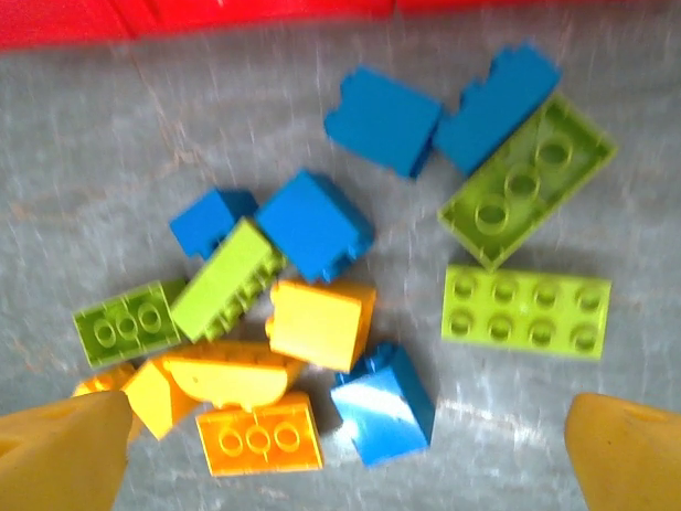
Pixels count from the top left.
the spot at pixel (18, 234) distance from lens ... 27.5 cm
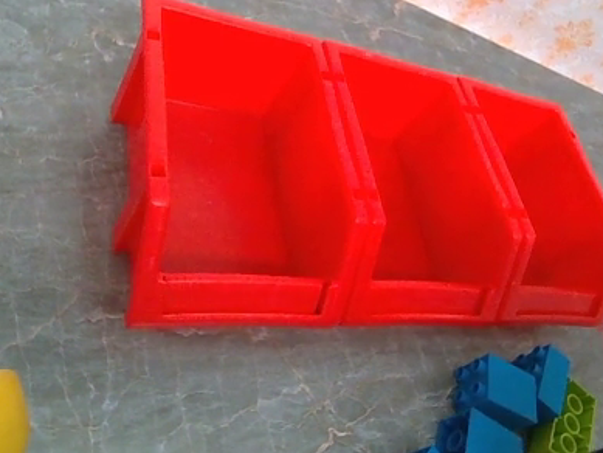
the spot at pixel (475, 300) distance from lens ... 39.9 cm
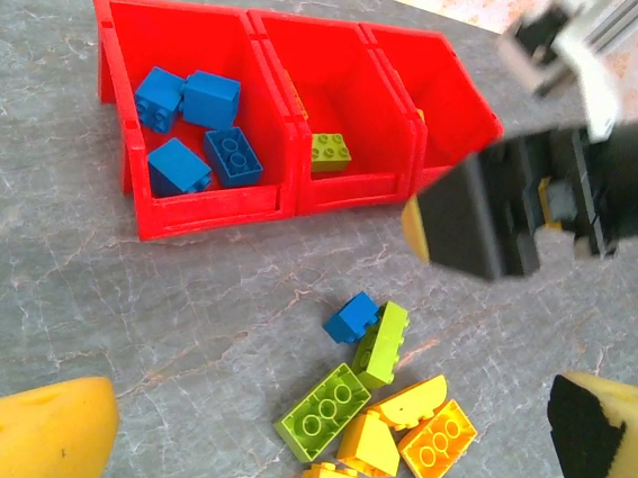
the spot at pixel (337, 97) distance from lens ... 46.7 cm
